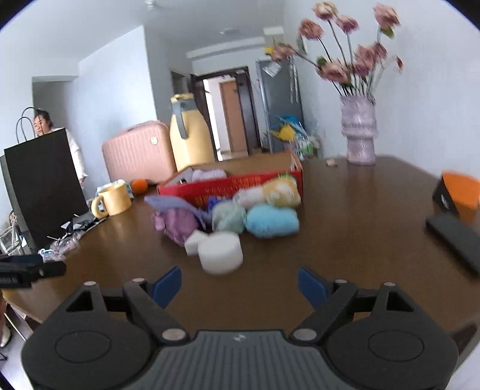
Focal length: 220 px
**Question:** For a person facing the camera, which one is on their right, the yellow plush @ (280, 187) or the purple pouch? Format: JSON
**Answer:** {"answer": "the purple pouch"}

**Question:** In a copy of this image mirrored left-to-right, is the purple pouch to the right or left of the yellow plush @ (280, 187)? Format: JSON
**Answer:** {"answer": "right"}

